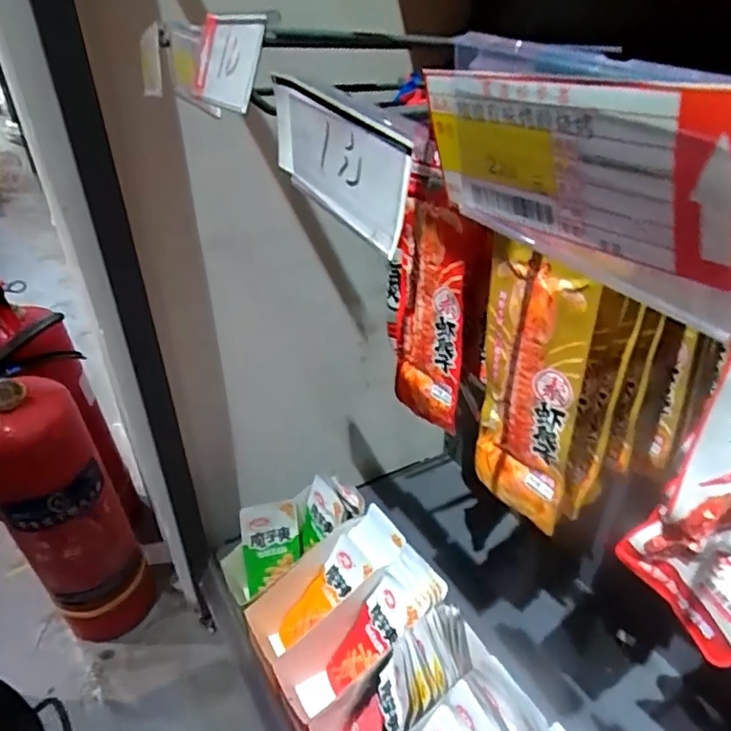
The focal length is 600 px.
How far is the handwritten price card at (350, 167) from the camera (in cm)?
22.8
